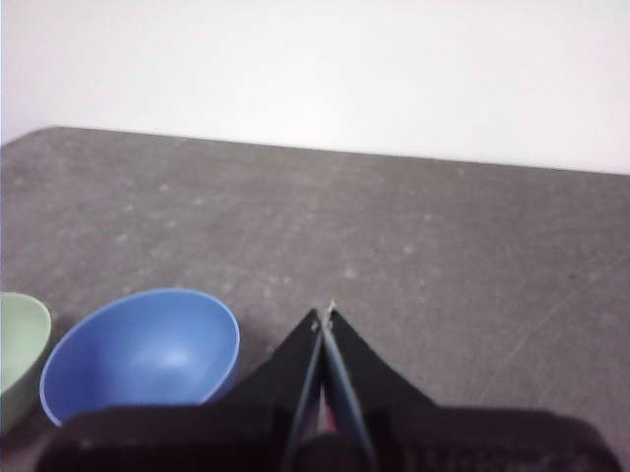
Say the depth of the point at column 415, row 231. 60.2cm
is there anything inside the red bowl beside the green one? the bowl beside the green one is blue, not red, and it looks empty.
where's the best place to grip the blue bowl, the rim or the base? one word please rim
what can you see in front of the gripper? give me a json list ["blue bowl", "green bowl", "dark grey surface", "small pinkish-red object"]
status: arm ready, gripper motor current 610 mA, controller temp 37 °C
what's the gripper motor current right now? 610 mA
